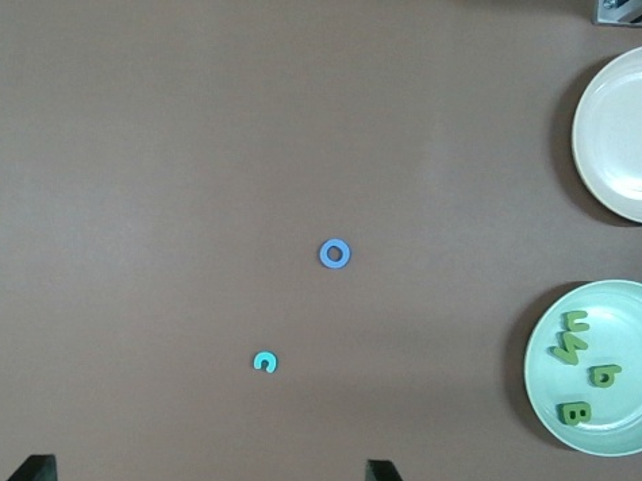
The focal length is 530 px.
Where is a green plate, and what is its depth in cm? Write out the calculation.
Position in the image: (629, 315)
Edges: (598, 281), (598, 454)
Apparent size = 454 - 281 = 173 px
Real size ≈ 19.6 cm
Depth = focal length * real size / apparent size = 530 * 19.6 / 173 = 60.0 cm
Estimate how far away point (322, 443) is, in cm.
60.4
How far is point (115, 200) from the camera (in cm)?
59.1
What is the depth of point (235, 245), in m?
0.594
